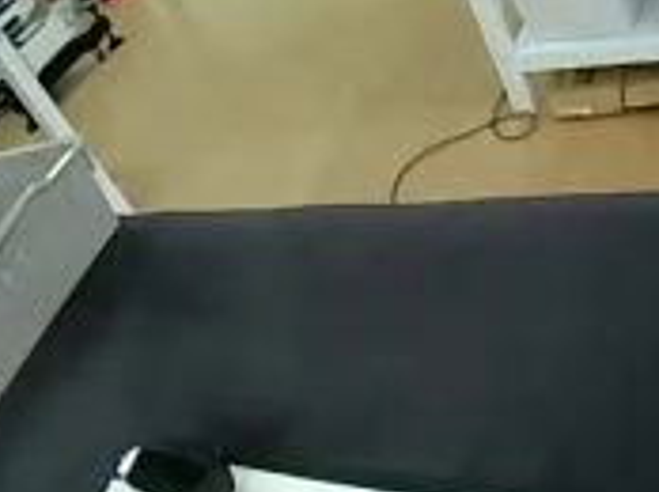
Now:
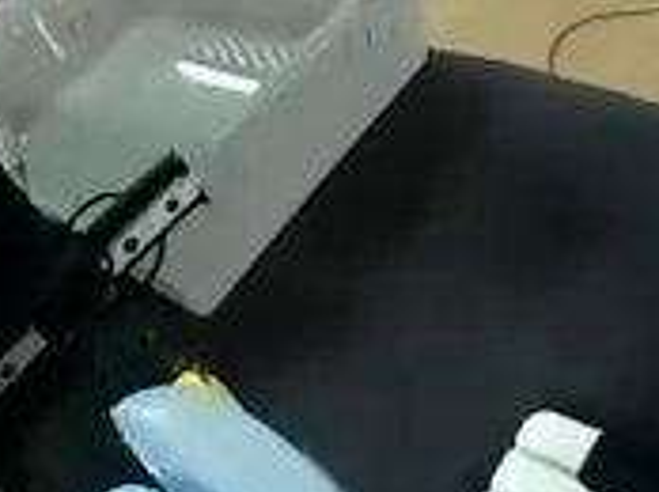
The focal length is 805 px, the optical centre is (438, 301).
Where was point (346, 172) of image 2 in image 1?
[59, 322]
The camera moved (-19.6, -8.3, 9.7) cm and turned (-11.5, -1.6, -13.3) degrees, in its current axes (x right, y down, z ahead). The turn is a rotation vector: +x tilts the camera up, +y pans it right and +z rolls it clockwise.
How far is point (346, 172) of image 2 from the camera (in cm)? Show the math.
Same point in image 1: (59, 322)
Lens distortion: too large to triangulate
Estimated depth: about 43.9 cm
